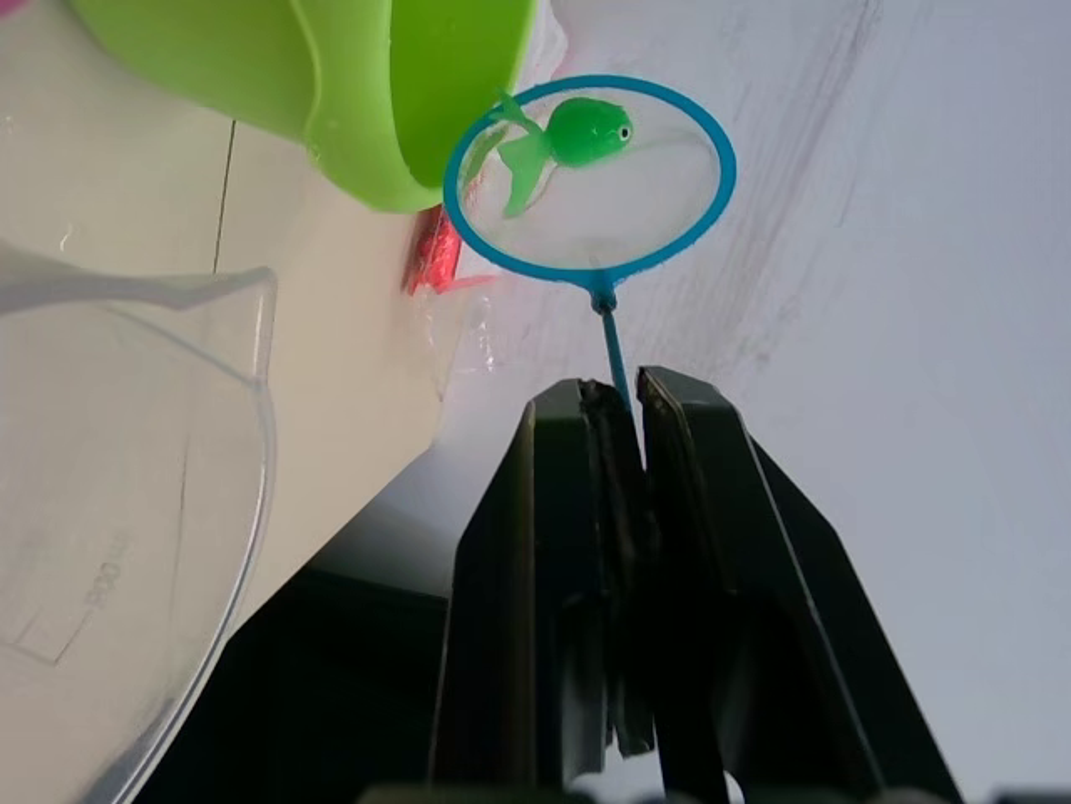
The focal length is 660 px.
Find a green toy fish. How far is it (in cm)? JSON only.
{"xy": [569, 136], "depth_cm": 18.3}
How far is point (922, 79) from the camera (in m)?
0.560
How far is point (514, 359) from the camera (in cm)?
70.6
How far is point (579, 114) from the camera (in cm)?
18.2
